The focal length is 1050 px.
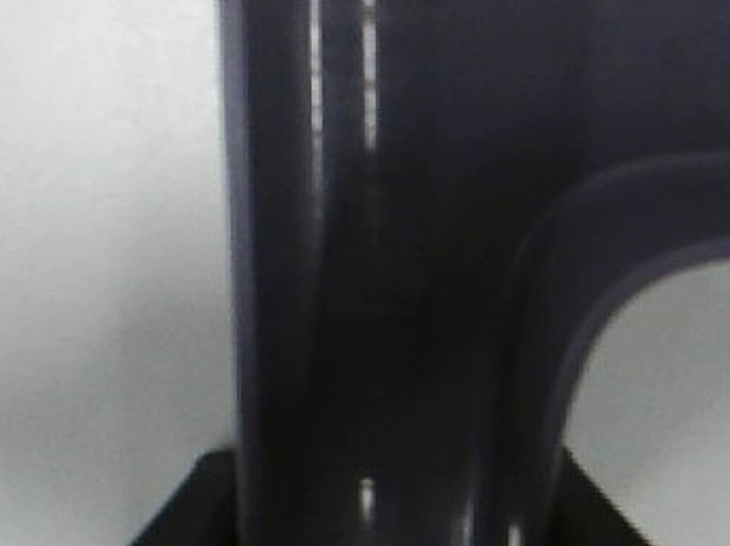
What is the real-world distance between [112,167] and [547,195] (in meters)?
0.046

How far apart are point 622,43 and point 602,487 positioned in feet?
0.181

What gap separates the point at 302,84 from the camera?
0.107m

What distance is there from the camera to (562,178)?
0.368 feet

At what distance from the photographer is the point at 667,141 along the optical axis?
11.1 centimetres

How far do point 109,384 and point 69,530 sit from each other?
0.022 meters

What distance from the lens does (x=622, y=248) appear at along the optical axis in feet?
0.380

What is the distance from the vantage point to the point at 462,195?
0.112m

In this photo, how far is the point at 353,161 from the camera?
111mm

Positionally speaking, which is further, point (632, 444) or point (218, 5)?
point (632, 444)

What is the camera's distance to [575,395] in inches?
4.86

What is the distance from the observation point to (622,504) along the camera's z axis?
131 millimetres

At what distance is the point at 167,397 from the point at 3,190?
3.0 cm

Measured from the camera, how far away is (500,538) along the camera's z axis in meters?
0.130

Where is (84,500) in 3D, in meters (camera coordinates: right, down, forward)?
(-0.034, 0.028, 0.131)

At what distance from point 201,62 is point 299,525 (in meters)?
0.058

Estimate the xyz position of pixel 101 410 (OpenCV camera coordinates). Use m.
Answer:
(-0.031, 0.016, 0.125)

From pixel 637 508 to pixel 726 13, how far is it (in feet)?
0.200

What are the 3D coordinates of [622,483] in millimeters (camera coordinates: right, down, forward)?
(31, 26, 129)
